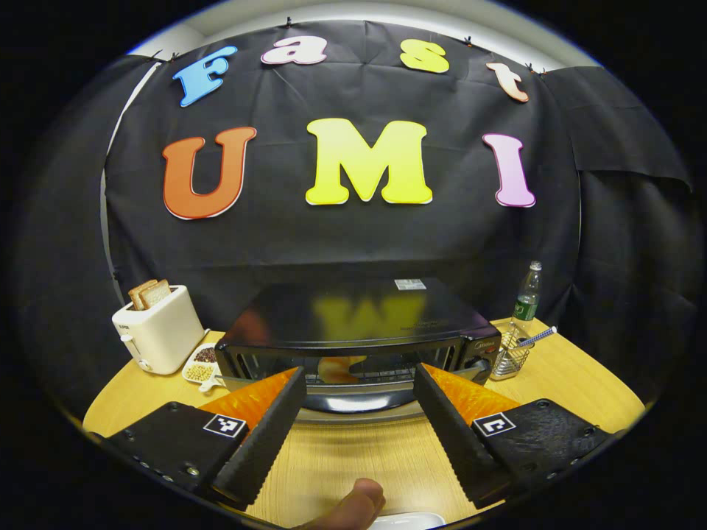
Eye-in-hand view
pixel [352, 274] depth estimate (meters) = 0.605
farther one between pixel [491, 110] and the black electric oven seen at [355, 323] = pixel [491, 110]
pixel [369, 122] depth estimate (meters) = 0.552
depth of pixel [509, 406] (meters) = 0.071
